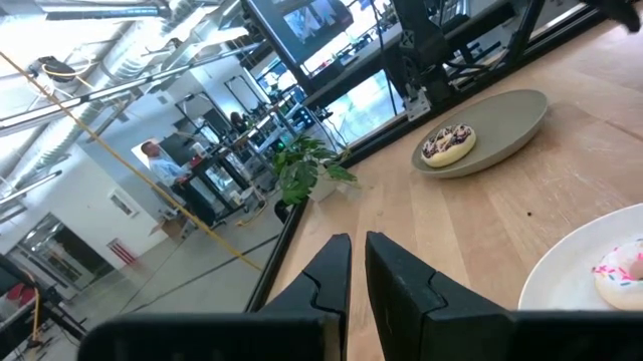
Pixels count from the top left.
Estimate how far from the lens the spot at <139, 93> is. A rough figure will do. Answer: About 4.0 m
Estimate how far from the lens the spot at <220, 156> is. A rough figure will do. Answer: About 3.8 m
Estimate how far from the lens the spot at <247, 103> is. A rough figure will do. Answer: About 4.4 m
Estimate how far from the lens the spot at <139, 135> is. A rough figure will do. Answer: About 4.1 m
